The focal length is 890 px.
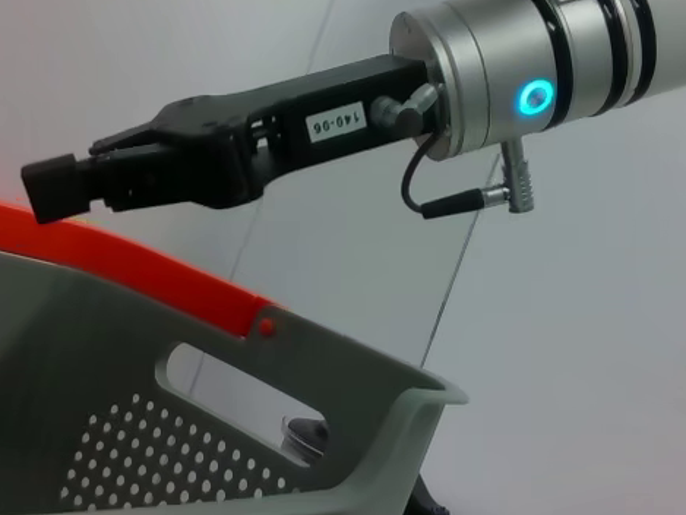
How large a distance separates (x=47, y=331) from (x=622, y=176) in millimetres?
611

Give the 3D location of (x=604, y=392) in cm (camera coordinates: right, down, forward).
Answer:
(25.6, 13.2, 88.3)

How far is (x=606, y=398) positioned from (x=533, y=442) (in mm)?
86

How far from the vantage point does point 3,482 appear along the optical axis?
0.465m

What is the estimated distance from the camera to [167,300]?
46.8 centimetres

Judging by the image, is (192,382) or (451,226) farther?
(451,226)

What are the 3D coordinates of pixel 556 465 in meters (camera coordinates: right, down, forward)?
(0.212, 0.207, 0.899)

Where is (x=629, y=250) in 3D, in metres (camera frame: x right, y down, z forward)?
(0.281, -0.007, 0.880)

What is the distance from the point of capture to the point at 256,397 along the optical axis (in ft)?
2.319

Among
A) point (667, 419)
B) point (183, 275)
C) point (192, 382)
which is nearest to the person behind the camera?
point (183, 275)

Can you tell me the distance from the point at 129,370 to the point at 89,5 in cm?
19.3

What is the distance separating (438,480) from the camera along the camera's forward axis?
0.947 metres

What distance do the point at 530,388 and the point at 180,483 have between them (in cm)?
54.3

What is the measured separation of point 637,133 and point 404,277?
0.273 m

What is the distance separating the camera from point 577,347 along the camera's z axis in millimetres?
896

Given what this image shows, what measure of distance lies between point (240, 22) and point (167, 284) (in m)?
0.186

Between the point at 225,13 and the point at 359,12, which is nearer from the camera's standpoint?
the point at 225,13

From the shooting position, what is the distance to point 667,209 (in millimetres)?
868

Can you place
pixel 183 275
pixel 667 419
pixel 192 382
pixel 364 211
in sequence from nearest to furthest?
pixel 183 275 → pixel 192 382 → pixel 364 211 → pixel 667 419

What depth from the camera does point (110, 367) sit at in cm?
47.2

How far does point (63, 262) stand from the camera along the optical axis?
1.550 ft

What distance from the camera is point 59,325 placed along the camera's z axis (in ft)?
1.551

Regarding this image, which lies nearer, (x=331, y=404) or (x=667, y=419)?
(x=331, y=404)
